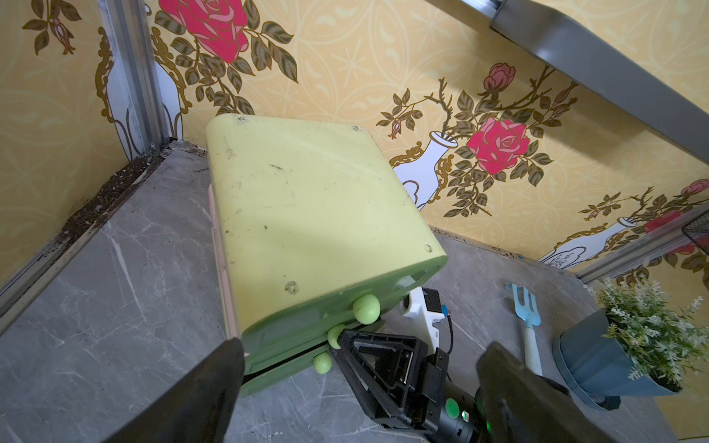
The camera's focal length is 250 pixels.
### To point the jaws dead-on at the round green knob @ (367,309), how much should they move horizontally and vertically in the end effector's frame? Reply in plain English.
The gripper should go 1.0 cm right and 7.3 cm down.

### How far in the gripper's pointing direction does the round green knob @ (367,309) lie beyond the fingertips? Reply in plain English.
Estimated 9.0 cm.

